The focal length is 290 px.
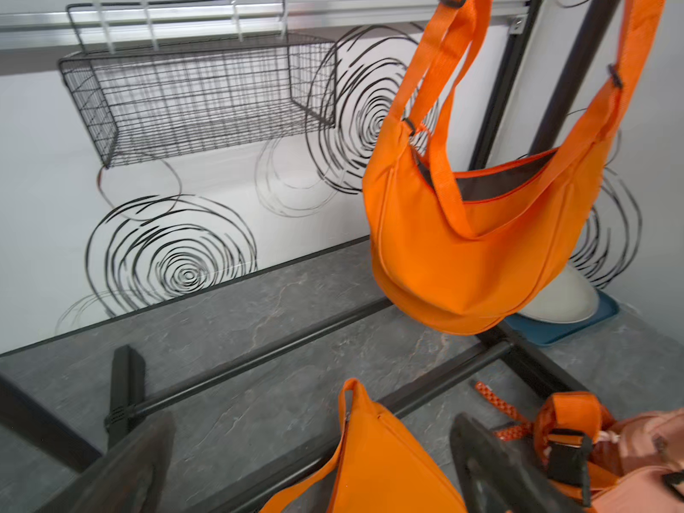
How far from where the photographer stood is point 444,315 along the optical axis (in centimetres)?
38.8

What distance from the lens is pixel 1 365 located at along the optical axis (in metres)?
0.422

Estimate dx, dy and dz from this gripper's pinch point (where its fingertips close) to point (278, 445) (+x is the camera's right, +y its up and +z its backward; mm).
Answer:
(-75, -182, -275)

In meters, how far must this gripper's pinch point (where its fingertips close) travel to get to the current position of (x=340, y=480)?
0.268

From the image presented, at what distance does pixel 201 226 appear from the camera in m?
0.544

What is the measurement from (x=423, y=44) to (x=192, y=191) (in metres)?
0.422

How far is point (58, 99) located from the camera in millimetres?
349

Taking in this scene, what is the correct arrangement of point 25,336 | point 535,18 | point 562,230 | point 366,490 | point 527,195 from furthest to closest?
point 535,18, point 25,336, point 527,195, point 562,230, point 366,490

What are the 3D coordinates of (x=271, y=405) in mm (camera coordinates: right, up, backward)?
(-104, -204, -406)

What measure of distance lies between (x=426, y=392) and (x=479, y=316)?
0.124 m

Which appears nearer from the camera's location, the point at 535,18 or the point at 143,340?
the point at 143,340

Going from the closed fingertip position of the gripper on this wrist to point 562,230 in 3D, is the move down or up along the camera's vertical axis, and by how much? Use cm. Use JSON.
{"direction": "up", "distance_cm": 7.7}

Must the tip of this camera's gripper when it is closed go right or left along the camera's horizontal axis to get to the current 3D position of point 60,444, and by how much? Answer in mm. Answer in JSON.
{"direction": "left", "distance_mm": 235}

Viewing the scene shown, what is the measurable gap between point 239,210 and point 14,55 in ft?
1.147

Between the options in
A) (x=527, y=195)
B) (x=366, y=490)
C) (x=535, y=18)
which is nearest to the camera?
(x=366, y=490)

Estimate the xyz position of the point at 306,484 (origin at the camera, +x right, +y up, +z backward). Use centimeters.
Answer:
(-4.1, -24.0, -31.5)

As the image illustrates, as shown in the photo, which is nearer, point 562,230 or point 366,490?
point 366,490

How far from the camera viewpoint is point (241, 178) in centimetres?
53.7

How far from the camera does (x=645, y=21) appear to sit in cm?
26.3

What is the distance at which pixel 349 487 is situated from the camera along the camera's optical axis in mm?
296

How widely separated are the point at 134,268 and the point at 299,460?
0.444 m

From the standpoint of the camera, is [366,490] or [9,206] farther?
[9,206]

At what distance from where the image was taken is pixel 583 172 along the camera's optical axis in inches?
11.95

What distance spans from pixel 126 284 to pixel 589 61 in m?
0.737

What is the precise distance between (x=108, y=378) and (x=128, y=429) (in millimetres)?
128

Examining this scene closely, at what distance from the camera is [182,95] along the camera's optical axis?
15.98 inches

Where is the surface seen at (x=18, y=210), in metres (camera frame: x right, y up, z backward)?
(-0.492, 0.067, -0.385)
